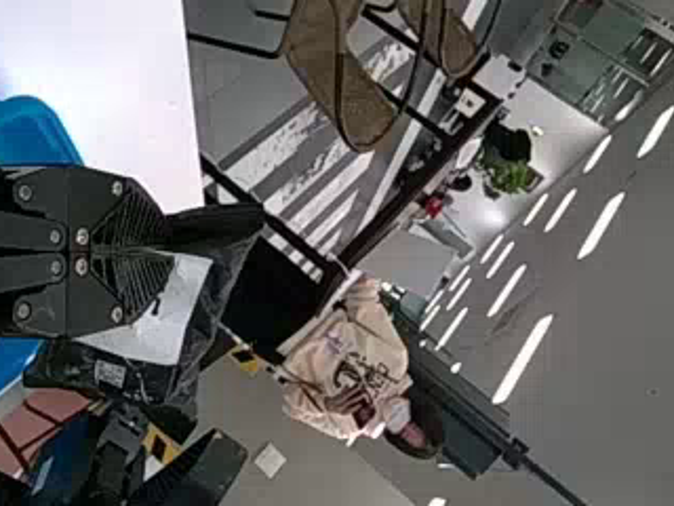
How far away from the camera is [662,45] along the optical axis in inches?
327.11

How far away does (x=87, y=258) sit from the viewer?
13.8 cm

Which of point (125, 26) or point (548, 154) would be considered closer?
point (125, 26)

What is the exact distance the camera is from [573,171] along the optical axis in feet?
27.897

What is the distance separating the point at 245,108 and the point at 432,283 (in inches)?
53.62

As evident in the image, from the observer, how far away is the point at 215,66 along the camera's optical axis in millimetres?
1810

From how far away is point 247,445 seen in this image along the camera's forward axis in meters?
2.300

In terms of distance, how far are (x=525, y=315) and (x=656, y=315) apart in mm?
2291

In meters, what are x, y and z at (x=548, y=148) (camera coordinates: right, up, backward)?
(3.912, 1.935, -8.582)

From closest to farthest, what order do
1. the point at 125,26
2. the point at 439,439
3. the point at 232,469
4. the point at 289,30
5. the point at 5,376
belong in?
the point at 232,469 < the point at 125,26 < the point at 5,376 < the point at 289,30 < the point at 439,439

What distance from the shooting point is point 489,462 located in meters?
1.914

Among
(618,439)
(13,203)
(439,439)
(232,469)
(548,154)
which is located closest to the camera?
(13,203)

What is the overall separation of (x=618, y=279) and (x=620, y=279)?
25mm

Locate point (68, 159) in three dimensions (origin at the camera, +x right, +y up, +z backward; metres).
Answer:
(-0.219, 0.076, -0.359)

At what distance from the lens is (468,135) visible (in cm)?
184.0

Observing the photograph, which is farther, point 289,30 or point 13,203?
point 289,30

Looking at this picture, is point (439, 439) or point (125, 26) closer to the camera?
point (125, 26)

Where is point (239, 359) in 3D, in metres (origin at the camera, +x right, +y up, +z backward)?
(-0.543, -0.589, -2.501)

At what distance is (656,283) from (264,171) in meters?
3.331

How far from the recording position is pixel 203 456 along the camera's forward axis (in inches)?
8.64

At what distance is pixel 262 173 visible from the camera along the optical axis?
9.512ft

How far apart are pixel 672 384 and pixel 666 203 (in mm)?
2687

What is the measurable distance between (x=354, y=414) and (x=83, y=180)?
1742 millimetres
